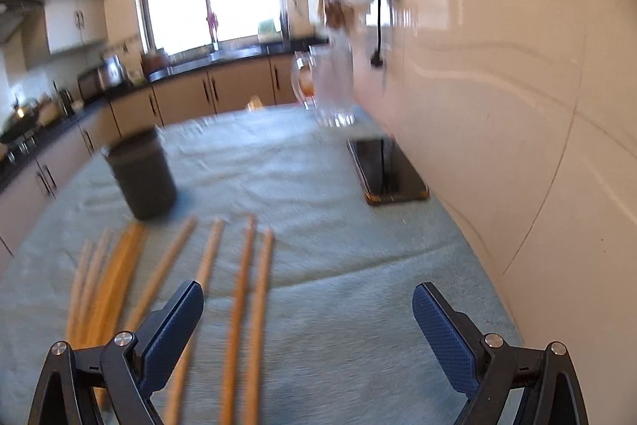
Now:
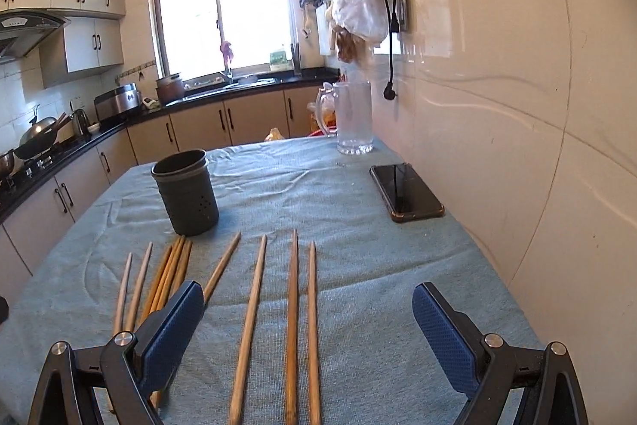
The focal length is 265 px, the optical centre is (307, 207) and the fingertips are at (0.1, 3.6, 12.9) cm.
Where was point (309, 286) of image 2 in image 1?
[259, 283]
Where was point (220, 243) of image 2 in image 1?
[175, 228]
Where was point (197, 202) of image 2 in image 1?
[151, 184]
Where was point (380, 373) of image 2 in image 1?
[332, 397]
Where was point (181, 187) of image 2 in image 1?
[134, 170]
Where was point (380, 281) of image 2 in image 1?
[344, 280]
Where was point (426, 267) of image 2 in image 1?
[401, 264]
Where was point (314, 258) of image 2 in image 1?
[269, 248]
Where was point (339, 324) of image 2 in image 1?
[288, 332]
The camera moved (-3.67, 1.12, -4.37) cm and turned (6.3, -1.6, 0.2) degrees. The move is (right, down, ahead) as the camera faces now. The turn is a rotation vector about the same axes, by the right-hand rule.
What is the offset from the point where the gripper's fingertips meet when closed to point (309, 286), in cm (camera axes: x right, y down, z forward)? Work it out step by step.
Match in image 1: (259, 283)
Lens distortion: small
With the camera's turn undone = (259, 283) rotated by (-6.3, 1.6, -0.2) degrees = (265, 315)
Parallax in x = 265 - 309 = -44 px
Pixels from centre = 265 - 307 = -42 px
Depth = (focal length * move right - pixels from centre * move ahead) / parallax = (265 * (-3.67) - (-42) * (-4.37)) / (-44) = (-972.55 - 183.54) / (-44) = -1156.09 / (-44) = 26.3 cm
Right of the camera: about 0.2 cm
Down from the camera: about 8.1 cm
From the fingertips = (right, down, depth) - fingertips = (0.2, 8.1, 26.3) - (0.1, 3.6, 12.9) = (0.1, 4.5, 13.4) cm
Between the fingers? no
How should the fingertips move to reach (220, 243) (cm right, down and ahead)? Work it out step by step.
Match in image 1: (175, 228)
Lens distortion: too large to triangulate
Depth: about 33.2 cm
Right of the camera: about -11.4 cm
Down from the camera: about 4.6 cm
From the fingertips = (right, down, depth) - fingertips = (-11.4, 4.6, 33.2) - (0.1, 3.6, 12.9) = (-11.5, 1.0, 20.3) cm
Between the fingers? no
